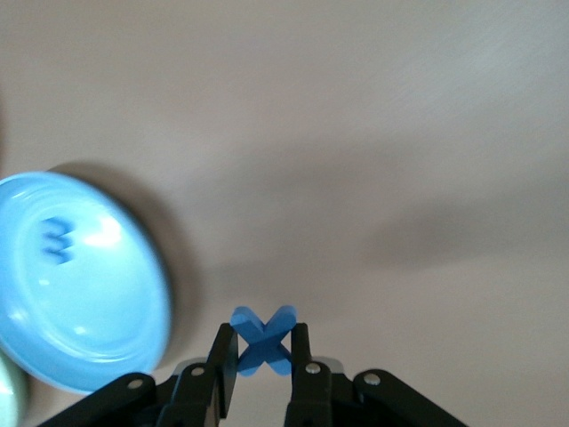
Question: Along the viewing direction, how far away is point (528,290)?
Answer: around 0.214 m

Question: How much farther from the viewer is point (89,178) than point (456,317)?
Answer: around 0.045 m

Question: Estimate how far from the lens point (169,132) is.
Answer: around 0.247 m

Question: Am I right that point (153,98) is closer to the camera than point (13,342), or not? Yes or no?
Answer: yes

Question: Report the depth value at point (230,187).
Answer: around 0.246 m

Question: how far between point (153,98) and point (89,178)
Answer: around 0.088 m

